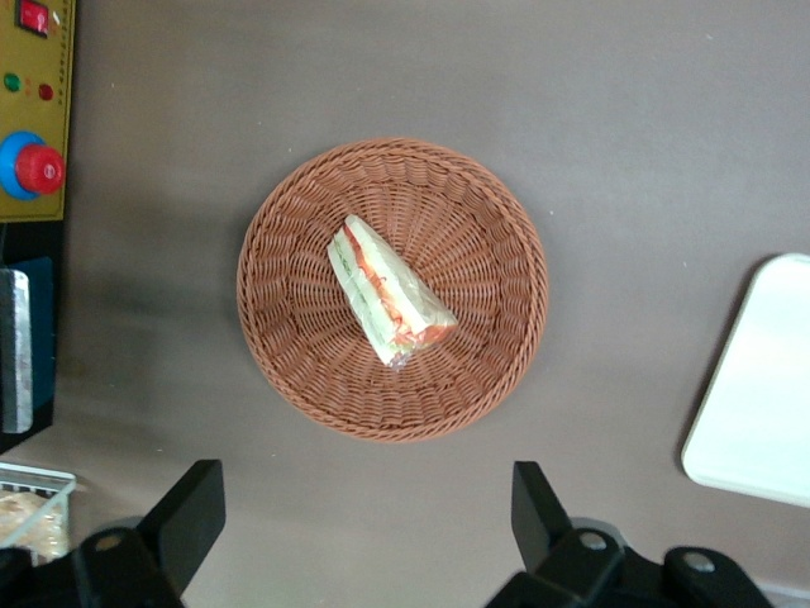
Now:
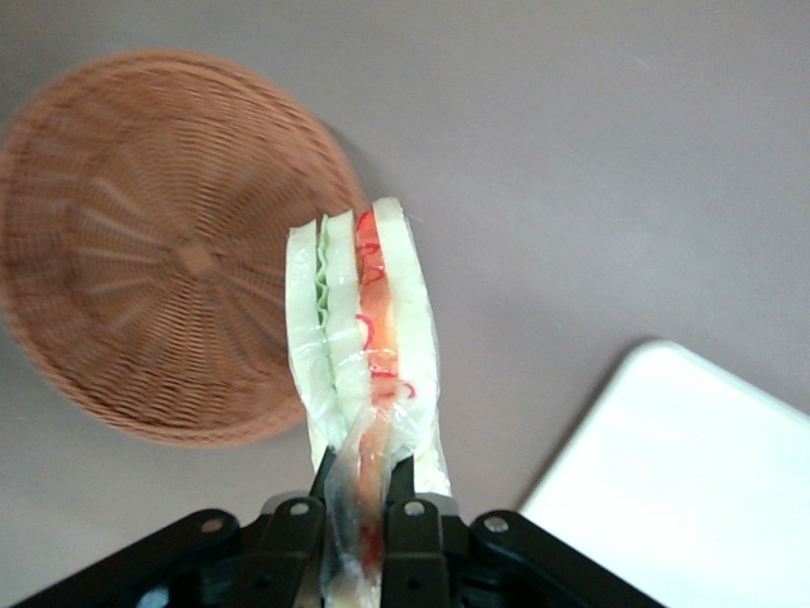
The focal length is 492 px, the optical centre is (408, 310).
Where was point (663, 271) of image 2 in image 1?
[768, 197]
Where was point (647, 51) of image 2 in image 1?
[712, 25]
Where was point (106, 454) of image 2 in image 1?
[343, 467]
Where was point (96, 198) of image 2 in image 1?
[302, 267]
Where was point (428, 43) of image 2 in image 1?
[532, 74]
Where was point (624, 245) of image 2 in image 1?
[729, 185]
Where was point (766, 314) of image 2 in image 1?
out of view
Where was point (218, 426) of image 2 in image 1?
[442, 417]
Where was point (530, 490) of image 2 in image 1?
[696, 408]
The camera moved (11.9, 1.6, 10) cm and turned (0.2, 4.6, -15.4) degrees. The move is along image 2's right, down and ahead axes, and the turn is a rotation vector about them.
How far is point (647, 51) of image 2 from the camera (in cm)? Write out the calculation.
Same point in image 1: (712, 25)
Lens distortion: small
Corrected for the turn = (712, 25) rotated by (-0.2, -4.6, 15.4) degrees = (720, 122)
Shift in x = 720 - 647 = 73 px
Pixels from centre = 720 - 408 = 312 px
Depth = (focal length · move right - pixels from centre · move ahead) / shift = (492 · 11.9 - 312 · 10) / 73 = (5854.8 - 3120) / 73 = 2734.8 / 73 = 37.5 cm
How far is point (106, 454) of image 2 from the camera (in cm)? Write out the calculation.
Same point in image 1: (343, 467)
Lens distortion: small
Corrected for the turn = (343, 467) rotated by (-0.2, -4.6, 15.4) degrees = (262, 443)
Shift in x = 262 - 106 = 156 px
Pixels from centre = 262 - 408 = -146 px
Depth = (focal length · move right - pixels from centre · move ahead) / shift = (492 · 11.9 - (-146) · 10) / 156 = (5854.8 - (-1460)) / 156 = 7314.8 / 156 = 46.9 cm
